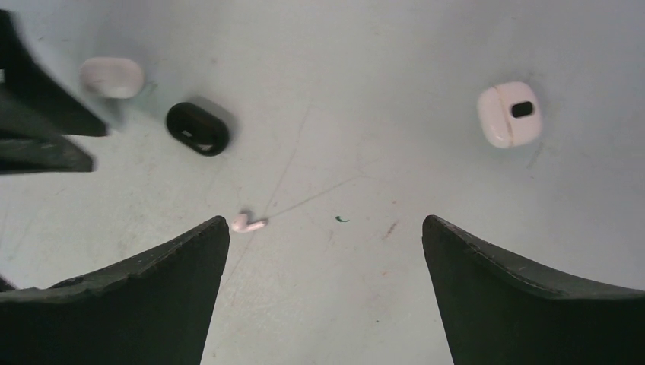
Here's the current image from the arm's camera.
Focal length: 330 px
1. Roughly how long would you say the black pill-shaped case is?
2.6 inches
2. Judging by the image, how wide do you think the black pill-shaped case is?
1.4 inches
3. Can you tell how far the white earbud at pixel 240,226 is from the camera?
12.3 inches
4. what is distance of the black pill-shaped case to the camera
12.0 inches
